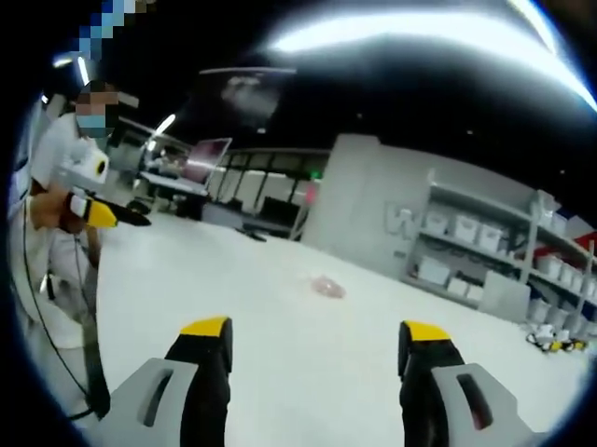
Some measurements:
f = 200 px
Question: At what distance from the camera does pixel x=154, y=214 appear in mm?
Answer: Estimated at 580 millimetres.

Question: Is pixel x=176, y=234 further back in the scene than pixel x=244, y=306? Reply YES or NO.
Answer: YES

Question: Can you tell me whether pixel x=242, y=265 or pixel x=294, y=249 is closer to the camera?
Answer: It's pixel x=242, y=265.

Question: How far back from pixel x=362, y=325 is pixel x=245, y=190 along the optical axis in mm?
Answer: The gap is 4632 millimetres.

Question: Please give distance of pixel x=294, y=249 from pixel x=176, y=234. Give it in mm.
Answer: Somewhere around 622 millimetres.

